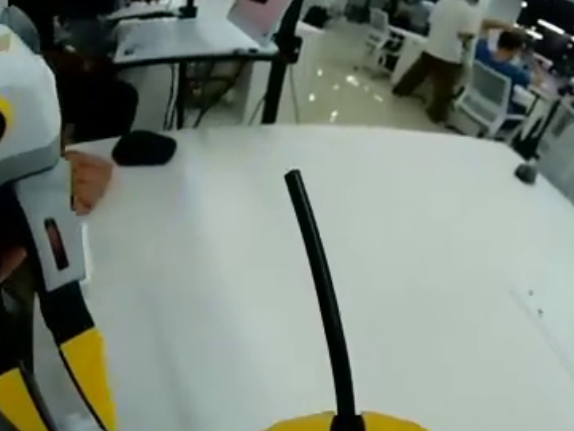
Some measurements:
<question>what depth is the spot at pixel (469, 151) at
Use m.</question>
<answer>0.781 m.</answer>
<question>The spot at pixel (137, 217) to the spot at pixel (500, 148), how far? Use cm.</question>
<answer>102.2 cm.</answer>
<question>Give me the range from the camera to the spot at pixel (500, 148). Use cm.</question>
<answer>90.1 cm.</answer>
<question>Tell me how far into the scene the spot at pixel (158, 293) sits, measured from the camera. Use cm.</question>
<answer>30.1 cm.</answer>
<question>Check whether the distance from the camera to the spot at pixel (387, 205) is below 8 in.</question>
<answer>Nope.</answer>
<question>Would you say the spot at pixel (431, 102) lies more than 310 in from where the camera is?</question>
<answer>Nope.</answer>
